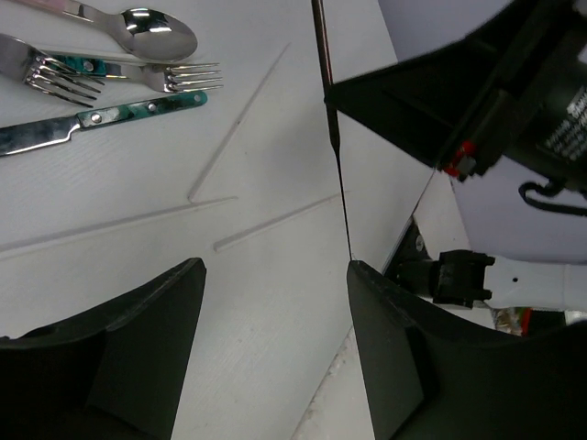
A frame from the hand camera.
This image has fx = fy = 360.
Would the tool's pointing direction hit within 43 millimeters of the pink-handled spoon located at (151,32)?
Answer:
no
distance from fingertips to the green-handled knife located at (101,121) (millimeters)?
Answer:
Measured from the fingertips, the green-handled knife located at (101,121) is 202 millimeters away.
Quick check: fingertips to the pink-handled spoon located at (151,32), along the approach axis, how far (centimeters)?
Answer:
Projected onto the approach axis, the distance from the fingertips to the pink-handled spoon located at (151,32) comes to 21.0 centimeters.
